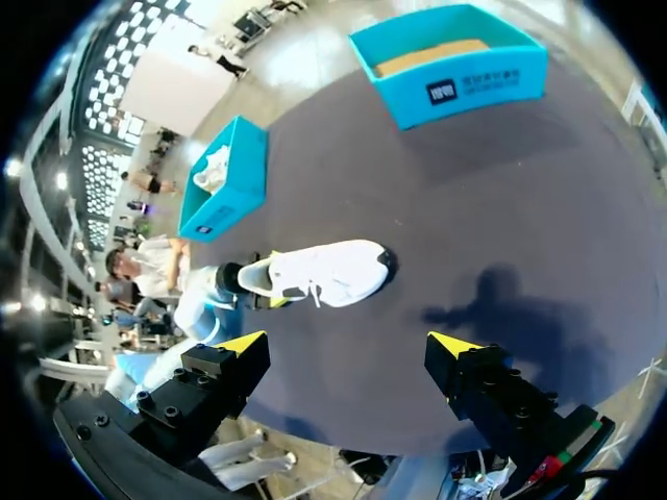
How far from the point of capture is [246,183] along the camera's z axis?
523 mm

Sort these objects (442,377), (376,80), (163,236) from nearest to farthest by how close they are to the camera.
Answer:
(442,377)
(376,80)
(163,236)

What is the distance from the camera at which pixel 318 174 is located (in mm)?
487

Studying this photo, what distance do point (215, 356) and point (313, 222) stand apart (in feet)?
1.373

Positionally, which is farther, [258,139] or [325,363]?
[258,139]

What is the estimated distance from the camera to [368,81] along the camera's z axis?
460mm

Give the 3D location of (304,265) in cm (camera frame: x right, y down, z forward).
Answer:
(-7.1, 1.5, 35.5)

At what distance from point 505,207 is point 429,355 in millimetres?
303

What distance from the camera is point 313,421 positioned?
0.399 metres

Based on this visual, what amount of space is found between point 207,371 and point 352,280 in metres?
0.281

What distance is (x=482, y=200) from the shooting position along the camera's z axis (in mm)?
307

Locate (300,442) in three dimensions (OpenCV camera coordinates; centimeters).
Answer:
(-38.2, 149.1, 125.4)

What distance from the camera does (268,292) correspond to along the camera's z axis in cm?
41.7

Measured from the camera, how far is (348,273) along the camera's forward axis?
0.337 metres

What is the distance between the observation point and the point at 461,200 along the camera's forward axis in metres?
0.325

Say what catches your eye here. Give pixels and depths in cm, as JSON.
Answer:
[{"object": "shoe", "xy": [324, 273], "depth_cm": 34.4}]

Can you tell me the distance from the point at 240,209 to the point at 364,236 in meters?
0.402

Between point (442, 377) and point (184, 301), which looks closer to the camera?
point (442, 377)
